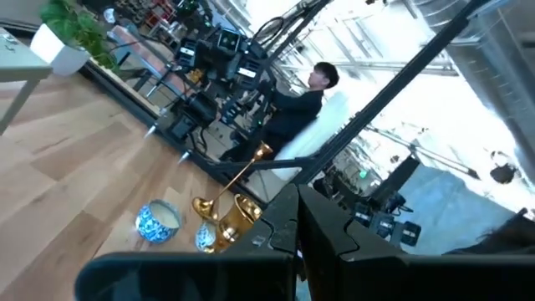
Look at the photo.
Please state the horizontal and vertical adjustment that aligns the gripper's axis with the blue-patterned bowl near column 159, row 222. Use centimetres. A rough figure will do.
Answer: 16 centimetres left and 16 centimetres down
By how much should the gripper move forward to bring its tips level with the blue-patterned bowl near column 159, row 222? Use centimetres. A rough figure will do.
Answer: 22 centimetres
